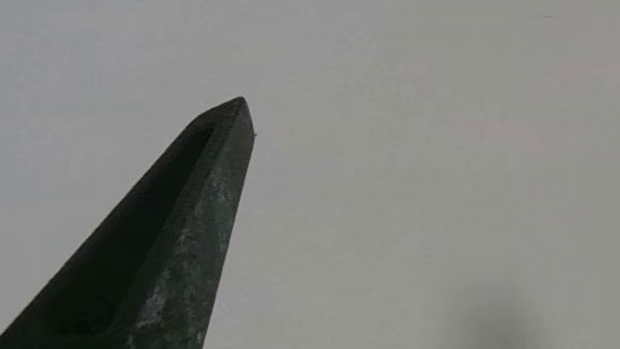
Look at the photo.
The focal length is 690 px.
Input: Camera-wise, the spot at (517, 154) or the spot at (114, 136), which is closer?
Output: The spot at (517, 154), it seems.
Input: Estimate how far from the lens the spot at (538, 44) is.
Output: Close to 28.8 centimetres.
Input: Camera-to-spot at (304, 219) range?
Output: It's roughly 24.5 centimetres from the lens.
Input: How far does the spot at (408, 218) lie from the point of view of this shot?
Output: Somewhere near 23.6 centimetres.
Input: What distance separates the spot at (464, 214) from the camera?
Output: The camera is 23.3 centimetres from the spot at (464, 214).
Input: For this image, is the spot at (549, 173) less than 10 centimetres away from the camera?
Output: Nope
